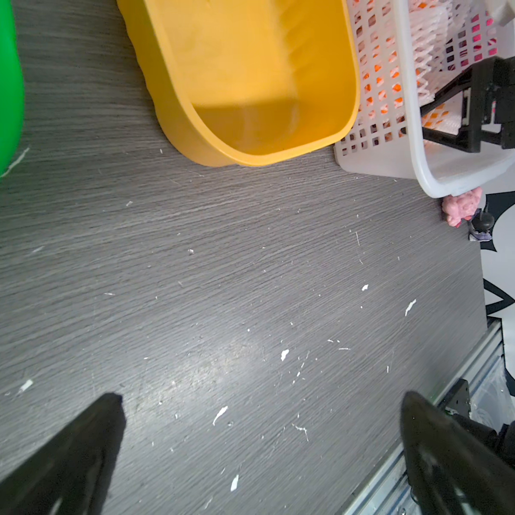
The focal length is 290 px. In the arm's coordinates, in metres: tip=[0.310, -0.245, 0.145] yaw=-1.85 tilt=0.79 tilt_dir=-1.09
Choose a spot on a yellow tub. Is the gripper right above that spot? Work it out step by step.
Yellow tub: pixel (251, 67)
Going straight down, the gripper lands at: (145, 334)
Error right in the image ≈ 0.081 m
Error up in the image ≈ 0.200 m
Image right, in the arm's axes = (cos(yaw), sin(yaw)) = (cos(-1.85), sin(-1.85)) = (-0.276, -0.961)
Image up, in the arm's axes = (-sin(yaw), cos(yaw)) = (0.961, -0.276)
Move = error right · image right + error up · image up = 0.081 · (-0.276, -0.961) + 0.200 · (0.961, -0.276) = (0.170, -0.133) m
Goal = tip + move = (0.310, -0.245) + (0.170, -0.133) = (0.480, -0.378) m
Length of the move = √(0.170² + (-0.133)²) = 0.216 m
Lined up (within 0.02 m)? 0.216 ≥ 0.02, so no
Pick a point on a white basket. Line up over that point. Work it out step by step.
White basket: pixel (385, 147)
Going straight down, the gripper lands at: (145, 334)
Error right in the image ≈ 0.174 m
Error up in the image ≈ 0.135 m
Image right, in the arm's axes = (cos(yaw), sin(yaw)) = (cos(-1.85), sin(-1.85)) = (-0.276, -0.961)
Image up, in the arm's axes = (-sin(yaw), cos(yaw)) = (0.961, -0.276)
Move = error right · image right + error up · image up = 0.174 · (-0.276, -0.961) + 0.135 · (0.961, -0.276) = (0.082, -0.204) m
Goal = tip + move = (0.310, -0.245) + (0.082, -0.204) = (0.392, -0.449) m
Length of the move = √(0.082² + (-0.204)²) = 0.220 m
Lined up before moving (within 0.02 m)? 0.220 ≥ 0.02, so no
